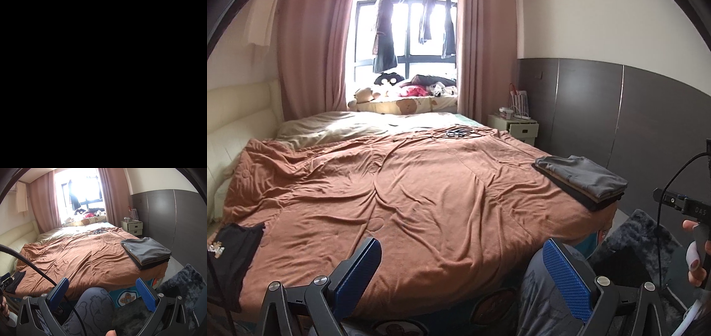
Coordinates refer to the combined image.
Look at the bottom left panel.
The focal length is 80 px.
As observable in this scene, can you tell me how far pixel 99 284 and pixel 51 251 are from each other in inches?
25.97

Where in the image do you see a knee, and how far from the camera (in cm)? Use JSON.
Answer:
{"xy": [93, 304], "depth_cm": 28.6}

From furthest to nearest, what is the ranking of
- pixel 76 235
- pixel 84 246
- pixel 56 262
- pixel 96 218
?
1. pixel 96 218
2. pixel 76 235
3. pixel 84 246
4. pixel 56 262

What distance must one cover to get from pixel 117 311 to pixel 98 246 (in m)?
0.619

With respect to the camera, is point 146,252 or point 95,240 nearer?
point 146,252

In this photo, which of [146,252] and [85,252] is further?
[85,252]

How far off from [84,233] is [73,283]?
80.3cm

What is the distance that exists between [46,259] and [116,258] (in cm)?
62.5

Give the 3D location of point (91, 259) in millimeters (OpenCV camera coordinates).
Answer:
(-79, 22, 552)

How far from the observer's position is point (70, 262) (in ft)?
1.770

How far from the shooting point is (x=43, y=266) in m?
0.540

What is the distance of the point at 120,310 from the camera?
0.631 m

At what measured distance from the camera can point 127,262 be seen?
19.67 inches

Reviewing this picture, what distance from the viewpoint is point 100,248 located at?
673mm

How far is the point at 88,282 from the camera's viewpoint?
415 mm

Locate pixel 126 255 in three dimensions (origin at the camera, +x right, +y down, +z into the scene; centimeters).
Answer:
(15.8, -0.8, 55.6)

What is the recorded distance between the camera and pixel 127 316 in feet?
1.871

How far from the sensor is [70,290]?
0.397 meters
